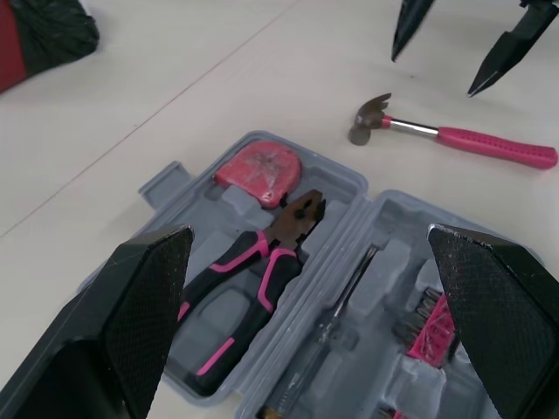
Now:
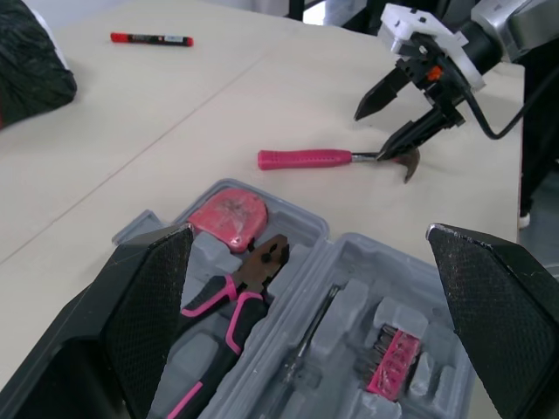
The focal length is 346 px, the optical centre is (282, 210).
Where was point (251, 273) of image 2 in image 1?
[284, 230]
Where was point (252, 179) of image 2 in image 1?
[285, 131]
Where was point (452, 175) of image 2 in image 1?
[504, 131]
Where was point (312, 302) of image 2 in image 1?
[349, 261]
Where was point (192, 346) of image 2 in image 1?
[223, 302]
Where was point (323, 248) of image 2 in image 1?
[362, 205]
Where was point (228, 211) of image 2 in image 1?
[259, 165]
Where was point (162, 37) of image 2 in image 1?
out of view
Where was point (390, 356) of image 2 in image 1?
[434, 321]
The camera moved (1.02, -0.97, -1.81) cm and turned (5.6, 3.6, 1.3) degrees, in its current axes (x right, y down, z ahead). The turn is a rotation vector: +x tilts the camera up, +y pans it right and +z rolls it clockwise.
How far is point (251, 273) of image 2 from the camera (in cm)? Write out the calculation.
Match in image 1: (284, 230)
Lens distortion: small
With the camera's turn undone = (284, 230) rotated by (-5.6, -3.6, -1.3) degrees = (263, 264)
Parallax in x = 263 - 251 = 12 px
Pixels from centre = 263 - 282 = -19 px
Depth = (focal length * move right - pixels from centre * move ahead) / parallax = (346 * 1.02 - (-19) * (-1.81)) / 12 = (352.92 - 34.39) / 12 = 318.53 / 12 = 26.5 cm
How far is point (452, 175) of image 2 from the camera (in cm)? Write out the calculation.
Match in image 1: (504, 131)
Lens distortion: small
With the camera's turn undone = (504, 131) rotated by (-5.6, -3.6, -1.3) degrees = (470, 164)
Parallax in x = 470 - 452 = 18 px
Pixels from centre = 470 - 282 = 188 px
Depth = (focal length * move right - pixels from centre * move ahead) / parallax = (346 * 1.02 - 188 * (-1.81)) / 18 = (352.92 - (-340.28)) / 18 = 693.2 / 18 = 38.5 cm
